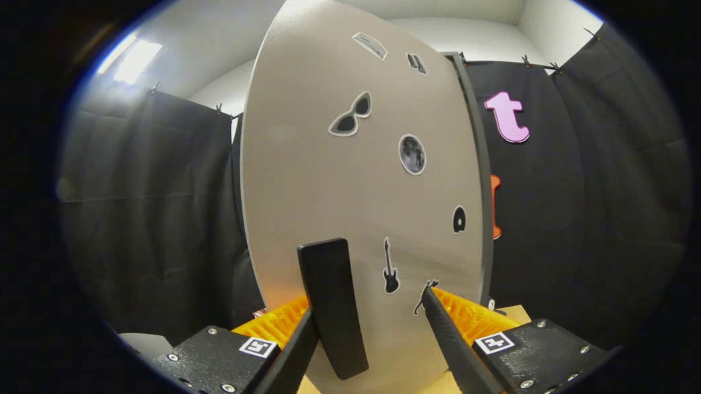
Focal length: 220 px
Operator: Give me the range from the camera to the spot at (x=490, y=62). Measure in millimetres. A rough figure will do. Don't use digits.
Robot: seven hundred nineteen millimetres
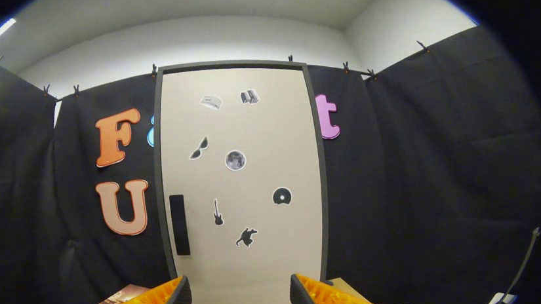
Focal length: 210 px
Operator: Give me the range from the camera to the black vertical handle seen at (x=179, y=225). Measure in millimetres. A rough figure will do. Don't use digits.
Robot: three hundred forty-nine millimetres
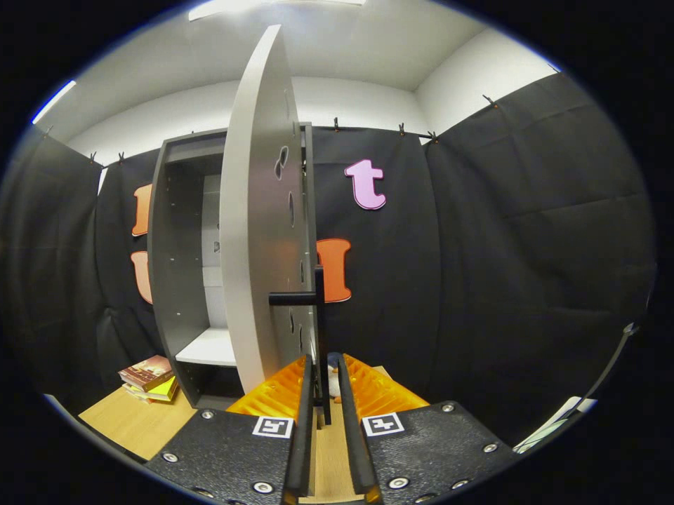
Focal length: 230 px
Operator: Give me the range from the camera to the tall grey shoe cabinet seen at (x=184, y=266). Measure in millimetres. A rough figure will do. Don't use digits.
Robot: five hundred thirty-nine millimetres
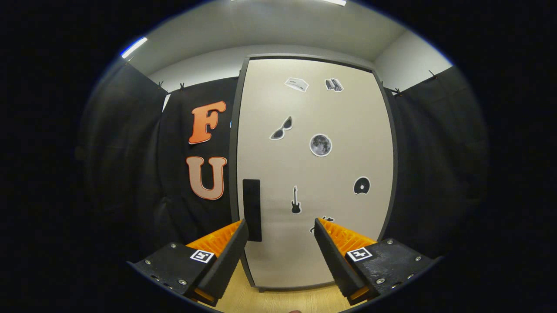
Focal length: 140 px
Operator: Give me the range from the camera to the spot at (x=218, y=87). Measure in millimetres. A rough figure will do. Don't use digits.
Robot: eight hundred ninety-seven millimetres
